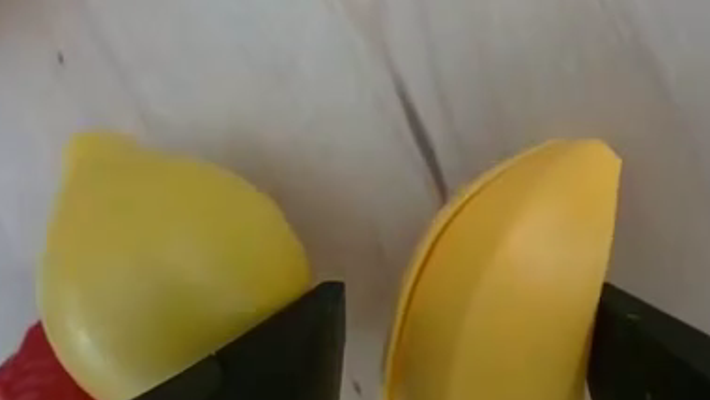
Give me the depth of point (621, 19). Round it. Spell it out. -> ten centimetres
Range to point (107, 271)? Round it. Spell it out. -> ten centimetres
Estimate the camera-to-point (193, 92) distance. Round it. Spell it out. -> thirteen centimetres
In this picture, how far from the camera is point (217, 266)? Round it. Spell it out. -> ten centimetres
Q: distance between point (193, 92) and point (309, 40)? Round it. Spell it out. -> three centimetres
